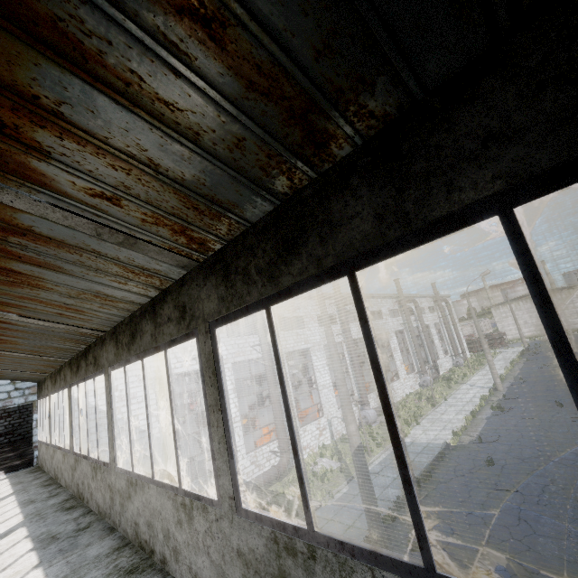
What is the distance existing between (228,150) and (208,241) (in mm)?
948

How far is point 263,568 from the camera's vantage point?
6.61 feet

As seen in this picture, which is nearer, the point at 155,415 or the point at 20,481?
the point at 20,481

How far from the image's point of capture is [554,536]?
8406mm

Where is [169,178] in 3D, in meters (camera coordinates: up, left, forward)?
(0.69, 0.74, 1.80)

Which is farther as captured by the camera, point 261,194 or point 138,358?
point 138,358

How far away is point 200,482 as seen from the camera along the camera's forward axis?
14094 millimetres

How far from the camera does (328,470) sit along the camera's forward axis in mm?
15344

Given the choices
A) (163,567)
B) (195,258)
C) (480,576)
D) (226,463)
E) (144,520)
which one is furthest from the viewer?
(480,576)

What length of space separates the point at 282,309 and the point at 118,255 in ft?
63.0

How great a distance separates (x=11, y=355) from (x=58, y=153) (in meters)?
7.44

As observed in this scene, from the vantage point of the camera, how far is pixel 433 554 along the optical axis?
1282 mm

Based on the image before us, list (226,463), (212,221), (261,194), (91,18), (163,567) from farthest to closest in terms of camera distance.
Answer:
(163,567)
(226,463)
(212,221)
(261,194)
(91,18)

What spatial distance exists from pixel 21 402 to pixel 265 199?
13.9 metres

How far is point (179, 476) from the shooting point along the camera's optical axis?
9.57ft

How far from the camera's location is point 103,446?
11.9 meters

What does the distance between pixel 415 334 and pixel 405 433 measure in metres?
21.3

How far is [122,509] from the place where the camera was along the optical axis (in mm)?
4070

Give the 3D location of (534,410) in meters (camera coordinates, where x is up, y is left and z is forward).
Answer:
(-7.86, -15.87, 18.70)

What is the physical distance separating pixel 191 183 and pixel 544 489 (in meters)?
15.5

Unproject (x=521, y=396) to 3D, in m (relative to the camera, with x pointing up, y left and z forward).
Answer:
(-8.24, -17.77, 22.08)

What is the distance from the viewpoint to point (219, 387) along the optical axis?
2.45m
